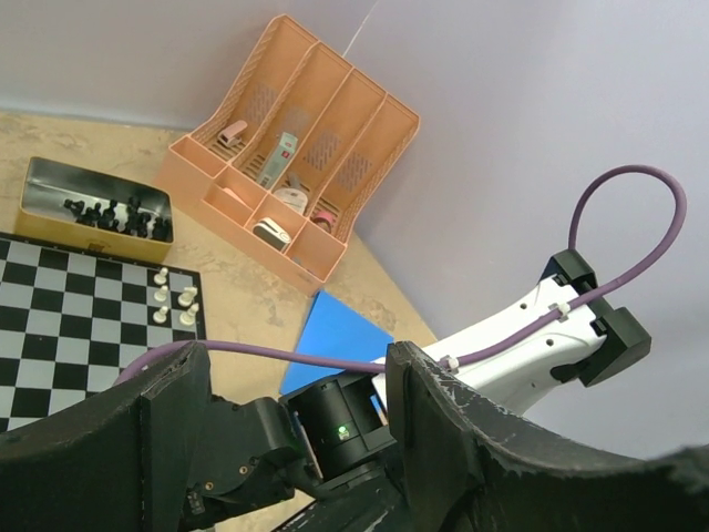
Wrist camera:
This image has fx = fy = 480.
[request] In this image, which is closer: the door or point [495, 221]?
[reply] I don't see the door anywhere in the frame.
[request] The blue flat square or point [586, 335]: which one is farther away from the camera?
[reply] The farther one is the blue flat square.
